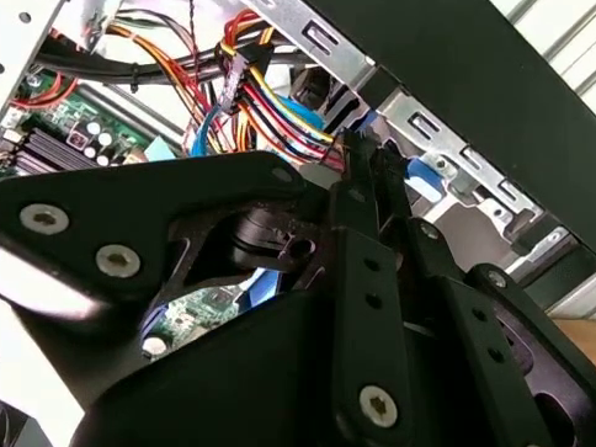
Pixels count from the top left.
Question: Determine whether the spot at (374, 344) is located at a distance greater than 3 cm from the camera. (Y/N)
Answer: Y.

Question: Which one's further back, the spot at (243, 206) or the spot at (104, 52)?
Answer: The spot at (104, 52).

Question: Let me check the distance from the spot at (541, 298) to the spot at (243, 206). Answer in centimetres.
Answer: 16.1 cm.

